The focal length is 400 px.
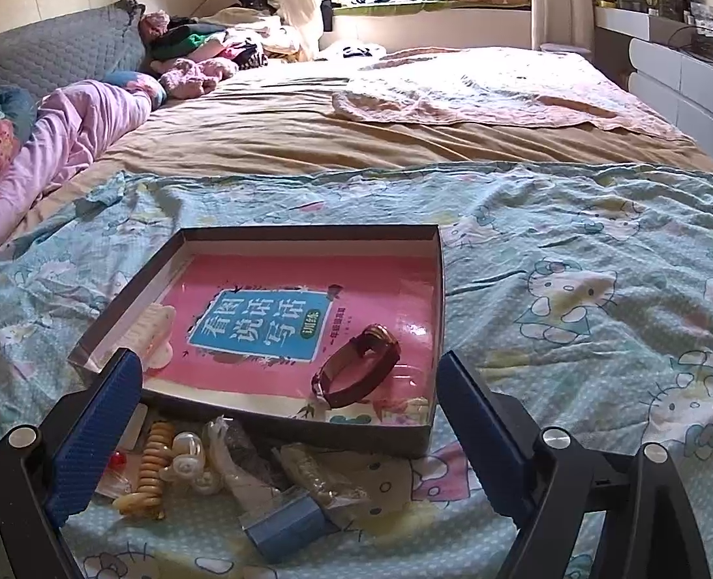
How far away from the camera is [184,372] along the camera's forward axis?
319 mm

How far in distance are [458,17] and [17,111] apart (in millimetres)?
2663

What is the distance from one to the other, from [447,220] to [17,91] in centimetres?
105.1

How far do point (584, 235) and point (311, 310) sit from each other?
0.32 metres

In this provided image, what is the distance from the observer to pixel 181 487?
0.771 ft

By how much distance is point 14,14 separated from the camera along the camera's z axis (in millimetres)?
1019

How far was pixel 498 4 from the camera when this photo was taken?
82.43 inches

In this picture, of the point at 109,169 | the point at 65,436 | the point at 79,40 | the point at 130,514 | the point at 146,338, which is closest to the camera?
the point at 65,436

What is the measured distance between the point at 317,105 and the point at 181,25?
58.93 inches

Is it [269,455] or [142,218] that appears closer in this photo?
[269,455]

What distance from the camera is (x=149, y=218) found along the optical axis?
0.57m

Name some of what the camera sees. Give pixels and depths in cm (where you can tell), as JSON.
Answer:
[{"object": "watch", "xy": [357, 367]}, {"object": "small blue box", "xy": [289, 527], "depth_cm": 19.1}]

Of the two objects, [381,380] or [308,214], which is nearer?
[381,380]

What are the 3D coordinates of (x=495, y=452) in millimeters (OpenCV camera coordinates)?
(33, 38, 85)

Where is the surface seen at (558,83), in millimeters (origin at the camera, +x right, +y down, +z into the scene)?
(611, -561, 938)

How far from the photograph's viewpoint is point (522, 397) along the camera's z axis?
0.890 feet

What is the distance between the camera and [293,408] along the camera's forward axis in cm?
28.7

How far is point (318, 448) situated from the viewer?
262 millimetres
